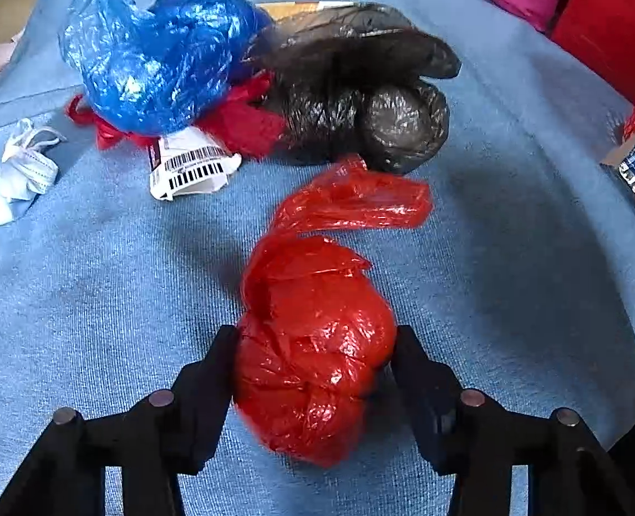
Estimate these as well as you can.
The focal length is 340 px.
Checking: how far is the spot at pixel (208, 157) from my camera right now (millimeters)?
143 mm
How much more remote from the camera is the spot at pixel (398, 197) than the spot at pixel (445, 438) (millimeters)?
56 mm
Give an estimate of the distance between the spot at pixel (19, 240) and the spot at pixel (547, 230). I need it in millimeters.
299 mm
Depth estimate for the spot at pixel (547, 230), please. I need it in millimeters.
154 mm
